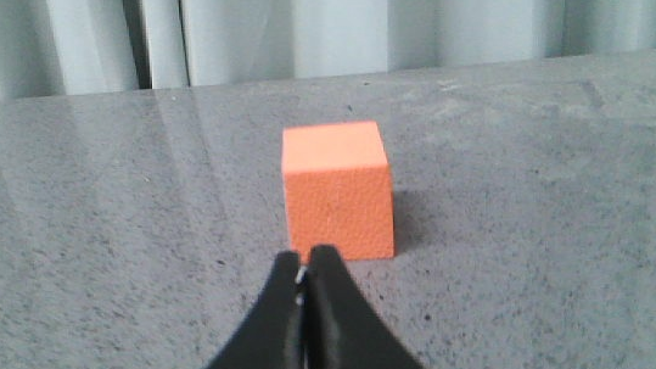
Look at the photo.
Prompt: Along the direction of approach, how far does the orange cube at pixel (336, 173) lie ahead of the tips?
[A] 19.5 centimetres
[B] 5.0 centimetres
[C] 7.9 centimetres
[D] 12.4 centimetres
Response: A

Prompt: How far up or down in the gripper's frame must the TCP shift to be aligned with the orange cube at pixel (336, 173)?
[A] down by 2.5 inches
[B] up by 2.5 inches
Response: A

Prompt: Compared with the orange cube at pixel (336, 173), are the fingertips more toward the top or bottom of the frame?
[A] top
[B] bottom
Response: B

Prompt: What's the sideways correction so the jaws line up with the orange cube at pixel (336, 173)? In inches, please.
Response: Right by 0.5 inches

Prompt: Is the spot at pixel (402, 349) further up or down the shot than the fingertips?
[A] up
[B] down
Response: B

